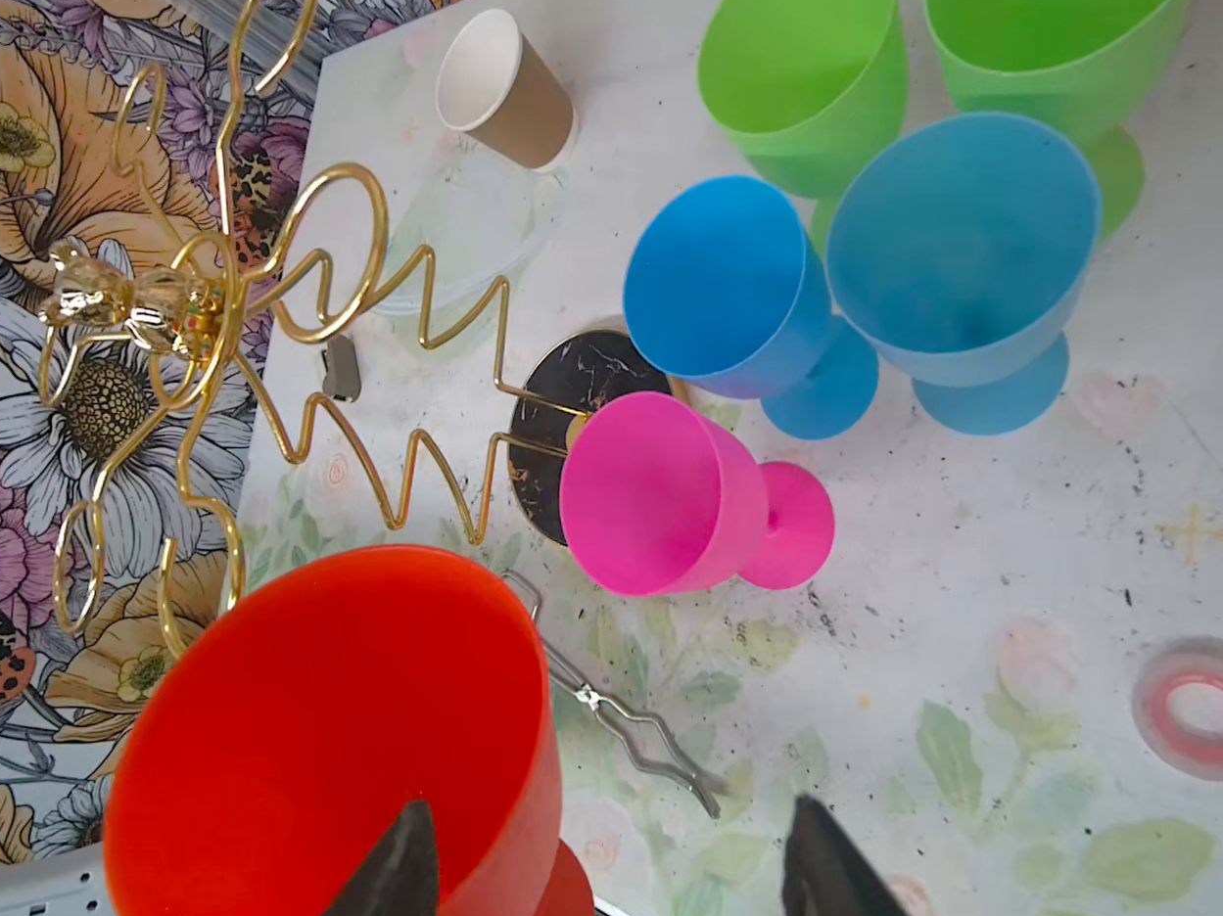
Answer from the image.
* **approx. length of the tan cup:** 11.1 centimetres
